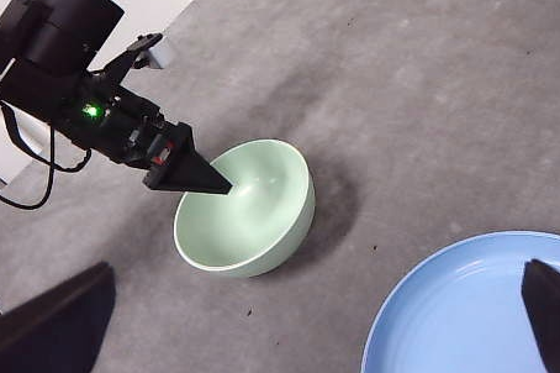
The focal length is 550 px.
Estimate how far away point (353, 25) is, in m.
0.680
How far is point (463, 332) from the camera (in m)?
0.387
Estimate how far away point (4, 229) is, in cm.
70.5
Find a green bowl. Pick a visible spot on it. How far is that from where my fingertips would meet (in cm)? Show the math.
Where the fingertips would meet: pixel (322, 279), depth ≈ 12.3 cm
Green bowl: pixel (241, 232), depth ≈ 52.6 cm
Forward = object depth − fingertip depth = 52.6 − 12.3 = 40.3 cm
Right of the fingertips ≈ -7.4 cm
Down from the fingertips ≈ 5.3 cm
Straight-line distance = √(forward² + right² + down²) = √(40.3² + (-7.4)² + 5.3²) = 41.3 cm
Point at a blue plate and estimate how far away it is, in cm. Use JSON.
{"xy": [452, 372], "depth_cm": 37.4}
